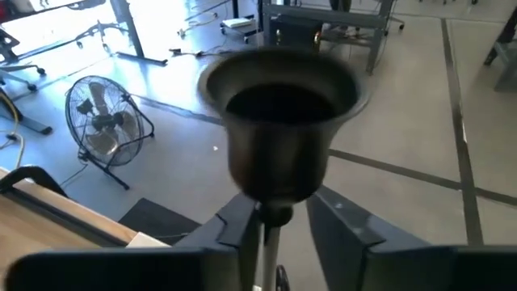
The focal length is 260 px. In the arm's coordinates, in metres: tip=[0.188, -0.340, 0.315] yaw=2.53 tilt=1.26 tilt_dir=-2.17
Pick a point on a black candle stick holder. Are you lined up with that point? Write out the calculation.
Black candle stick holder: pixel (278, 132)
Spot straight below the gripper: (289, 189)
Offset right in the picture ≈ -0.006 m
Offset up in the picture ≈ -0.023 m (measured in the arm's xy plane; from this camera angle, the point appears above the landing spot)
Picture right, in the arm's axes = (cos(yaw), sin(yaw)) = (cos(2.53), sin(2.53)) = (-0.819, 0.574)
Picture up, in the arm's axes = (-sin(yaw), cos(yaw)) = (-0.574, -0.819)
Move = offset right * picture right + offset up * picture up = -0.006 * (-0.819, 0.574) + (-0.023) * (-0.574, -0.819) = (0.018, 0.015) m
Goal = tip + move = (0.188, -0.340) + (0.018, 0.015) = (0.206, -0.325) m
Distance to move = sqrt(0.018^2 + 0.015^2) = 0.023 m
Lined up (within 0.02 m)? 0.023 >= 0.02, so no
